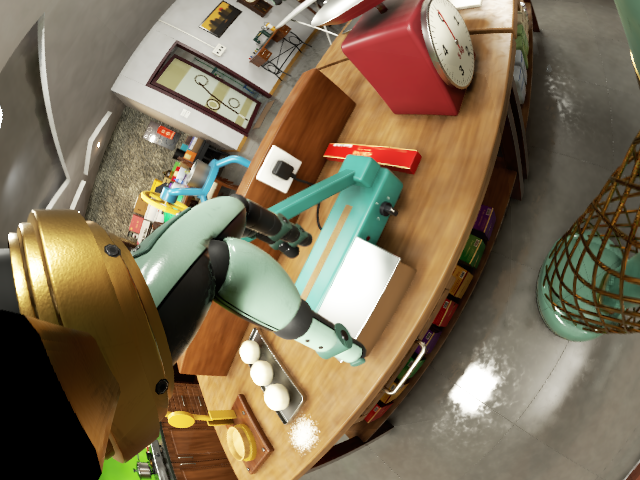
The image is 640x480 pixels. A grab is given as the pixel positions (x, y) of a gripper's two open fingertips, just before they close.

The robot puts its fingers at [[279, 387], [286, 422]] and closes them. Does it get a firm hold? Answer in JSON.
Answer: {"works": false, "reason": "finger_hits_object"}

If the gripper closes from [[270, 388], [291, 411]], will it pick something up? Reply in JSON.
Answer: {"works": true}

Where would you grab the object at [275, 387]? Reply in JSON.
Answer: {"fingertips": [[275, 380], [288, 411]]}

